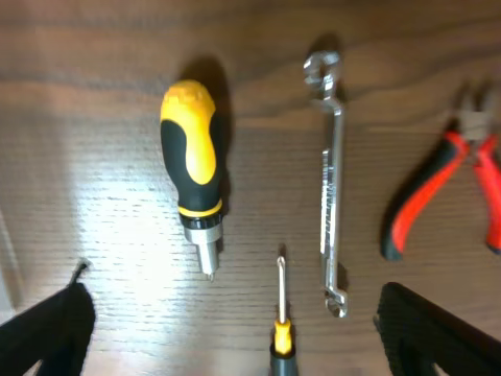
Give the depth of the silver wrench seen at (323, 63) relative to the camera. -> 17.3 centimetres
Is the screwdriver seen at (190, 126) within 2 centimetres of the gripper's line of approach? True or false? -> False
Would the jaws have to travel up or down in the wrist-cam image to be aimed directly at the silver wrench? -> Up
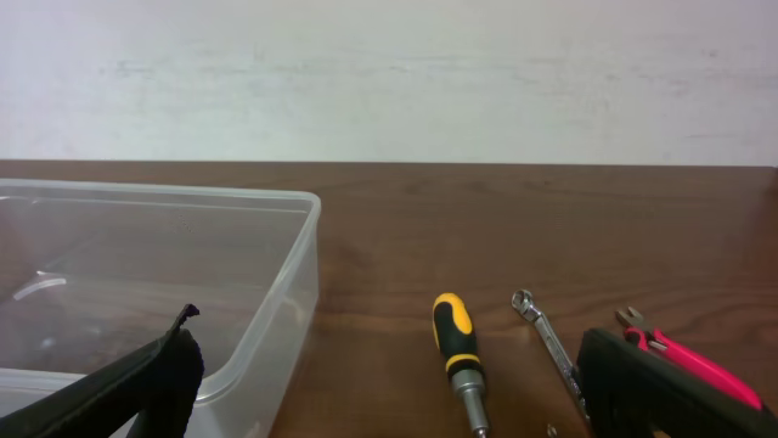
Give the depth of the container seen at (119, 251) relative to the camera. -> 32.2 centimetres
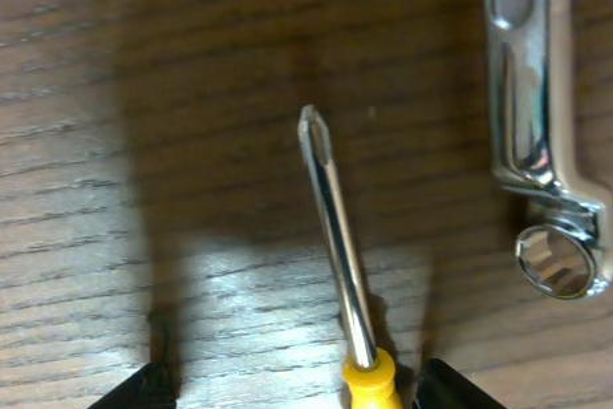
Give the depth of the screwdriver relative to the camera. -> 8.7 centimetres
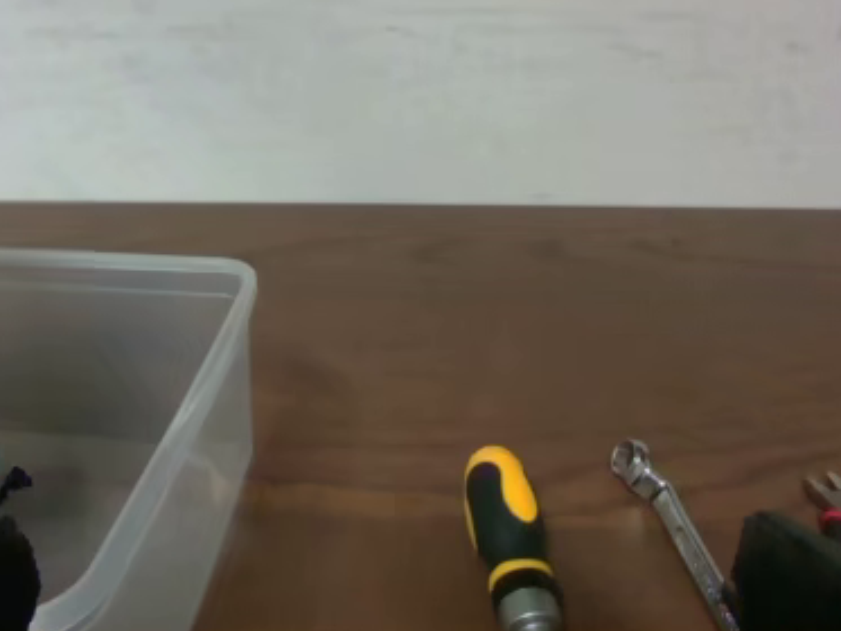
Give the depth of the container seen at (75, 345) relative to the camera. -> 30.4 centimetres
